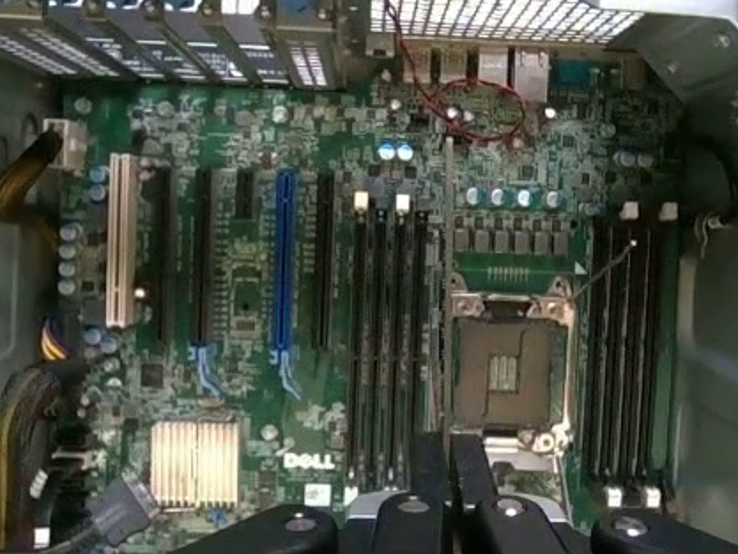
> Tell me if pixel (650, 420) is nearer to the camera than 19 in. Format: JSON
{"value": true}
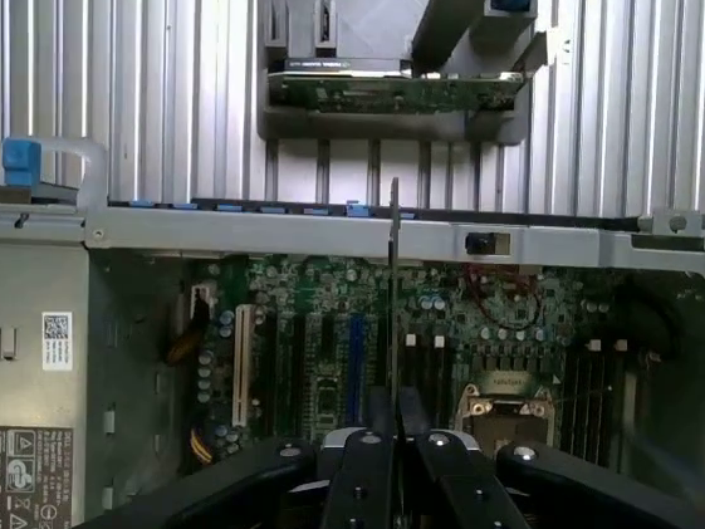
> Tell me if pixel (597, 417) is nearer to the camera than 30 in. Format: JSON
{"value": true}
